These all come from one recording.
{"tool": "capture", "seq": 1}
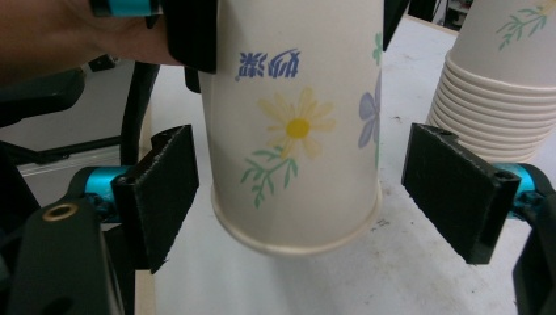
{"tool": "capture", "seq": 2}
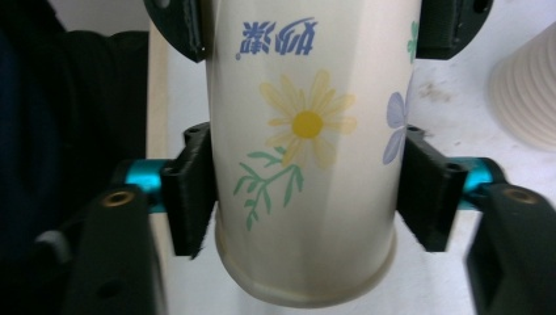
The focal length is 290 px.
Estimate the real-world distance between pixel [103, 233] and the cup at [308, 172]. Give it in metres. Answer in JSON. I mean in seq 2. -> {"answer_m": 0.042}
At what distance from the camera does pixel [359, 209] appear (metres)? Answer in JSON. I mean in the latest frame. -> {"answer_m": 0.065}
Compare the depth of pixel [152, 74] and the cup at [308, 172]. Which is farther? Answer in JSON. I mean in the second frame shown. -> {"answer": "pixel [152, 74]"}
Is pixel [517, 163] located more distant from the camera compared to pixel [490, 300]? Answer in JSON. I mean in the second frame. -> {"answer": true}
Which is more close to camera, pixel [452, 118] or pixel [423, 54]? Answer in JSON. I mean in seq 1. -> {"answer": "pixel [452, 118]"}
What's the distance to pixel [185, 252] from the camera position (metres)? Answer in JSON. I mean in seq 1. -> {"answer_m": 0.202}
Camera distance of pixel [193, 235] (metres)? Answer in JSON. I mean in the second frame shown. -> {"answer_m": 0.073}
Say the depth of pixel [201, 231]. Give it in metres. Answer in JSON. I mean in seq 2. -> {"answer_m": 0.078}
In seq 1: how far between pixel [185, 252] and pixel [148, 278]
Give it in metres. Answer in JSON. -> {"answer_m": 0.028}
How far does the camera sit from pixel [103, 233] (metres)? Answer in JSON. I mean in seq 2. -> {"answer_m": 0.054}
